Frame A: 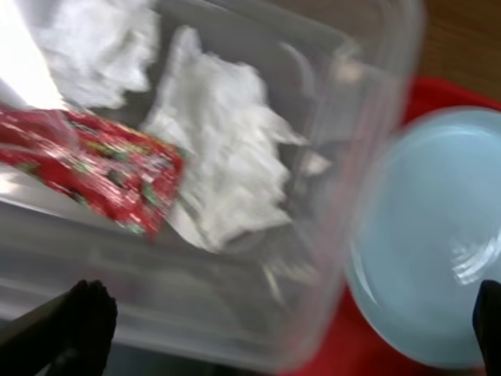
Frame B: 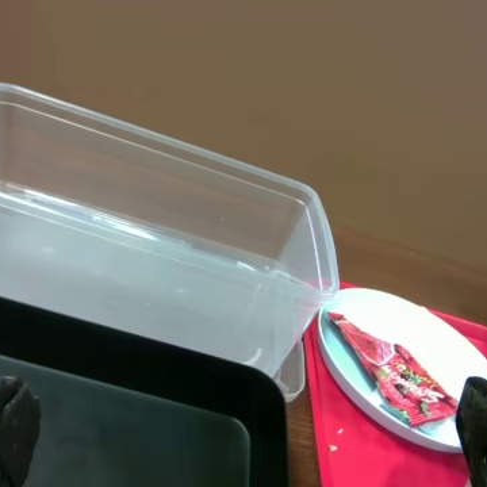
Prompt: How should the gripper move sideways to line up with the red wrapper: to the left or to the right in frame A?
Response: Left.

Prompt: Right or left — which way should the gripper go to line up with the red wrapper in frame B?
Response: Right.

